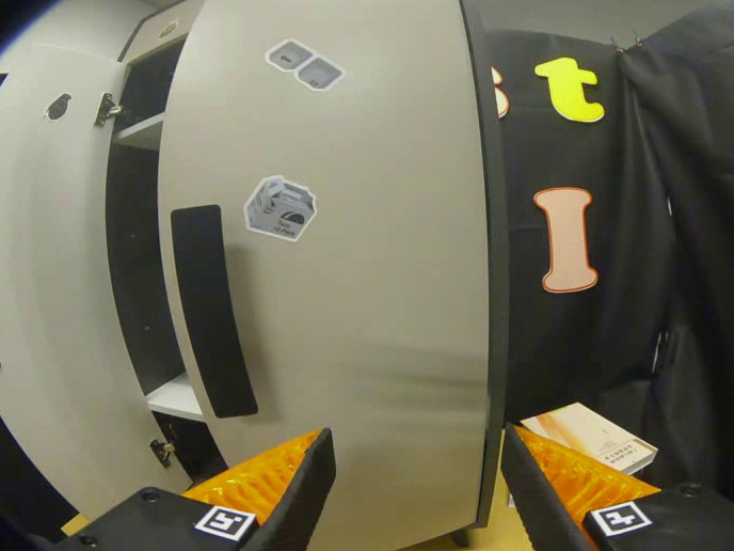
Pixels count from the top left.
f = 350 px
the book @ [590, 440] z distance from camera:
0.482 metres.
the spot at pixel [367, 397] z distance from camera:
0.269 metres.
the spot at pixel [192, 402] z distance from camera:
0.419 metres.
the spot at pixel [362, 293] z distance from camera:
0.260 metres.
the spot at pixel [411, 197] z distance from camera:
0.258 metres.
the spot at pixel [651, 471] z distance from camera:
0.574 metres.
